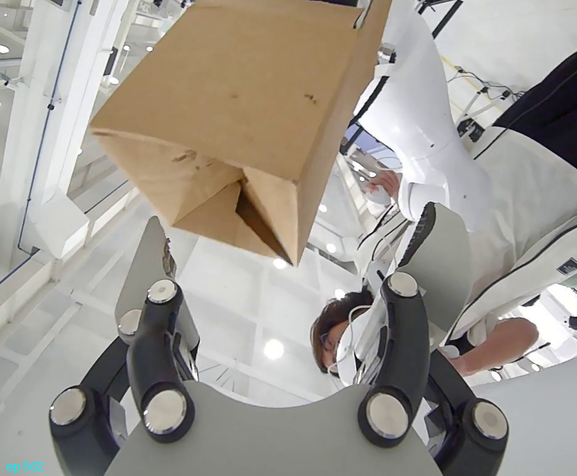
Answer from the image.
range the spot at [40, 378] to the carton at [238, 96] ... 4.26 m
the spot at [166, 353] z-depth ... 0.07 m
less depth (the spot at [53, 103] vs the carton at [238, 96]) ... the carton at [238, 96]
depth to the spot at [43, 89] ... 3.06 m
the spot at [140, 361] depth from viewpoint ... 0.07 m
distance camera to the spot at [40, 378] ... 3.11 m
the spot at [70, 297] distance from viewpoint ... 3.73 m
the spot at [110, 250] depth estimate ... 4.30 m
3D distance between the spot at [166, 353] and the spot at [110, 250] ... 4.96 m
